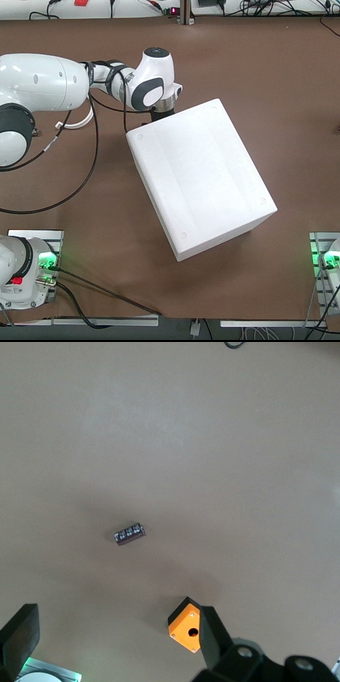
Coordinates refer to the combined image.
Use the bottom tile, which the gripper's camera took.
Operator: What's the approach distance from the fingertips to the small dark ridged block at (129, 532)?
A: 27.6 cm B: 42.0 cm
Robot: B
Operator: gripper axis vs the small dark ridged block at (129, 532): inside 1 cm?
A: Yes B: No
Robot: B
